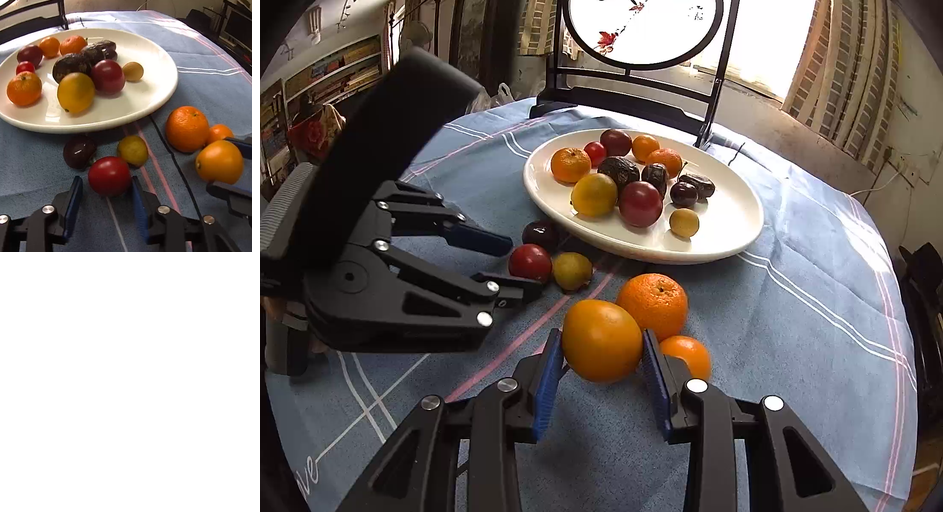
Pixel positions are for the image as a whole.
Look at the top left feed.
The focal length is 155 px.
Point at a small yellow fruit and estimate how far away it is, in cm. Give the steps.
Pixel: (133, 150)
Edges: (120, 140), (147, 160)
Span in the image = sqrt((147 - 120)^2 + (160 - 140)^2) = 34 px
Physical span: about 2.7 cm
Depth = focal length * physical span / span in the image = 155 * 2.7 / 34 = 12.3 cm
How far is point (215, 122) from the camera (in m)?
0.163
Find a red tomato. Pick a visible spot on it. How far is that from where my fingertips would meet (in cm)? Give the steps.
Where the fingertips would meet: at (105, 183), depth: about 13.1 cm
Red tomato: at (109, 176), depth: about 10.3 cm
Forward = object depth - fingertip depth = 10.3 - 13.1 = -2.8 cm
Right of the fingertips: about 0.3 cm
Down from the fingertips: about -1.2 cm
Straight-line distance = sqrt(forward^2 + right^2 + down^2) = sqrt((-2.8)^2 + 0.3^2 + (-1.2)^2) = 3.1 cm
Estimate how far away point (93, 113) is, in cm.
15.8
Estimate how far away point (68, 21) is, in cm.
37.6
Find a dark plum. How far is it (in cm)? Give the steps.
Pixel: (79, 152)
Edges: (68, 166), (87, 137)
Span in the image = sqrt((87 - 68)^2 + (166 - 137)^2) = 35 px
Physical span: about 2.8 cm
Depth = focal length * physical span / span in the image = 155 * 2.8 / 35 = 12.4 cm
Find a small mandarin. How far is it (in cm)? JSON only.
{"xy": [219, 133], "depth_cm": 12.1}
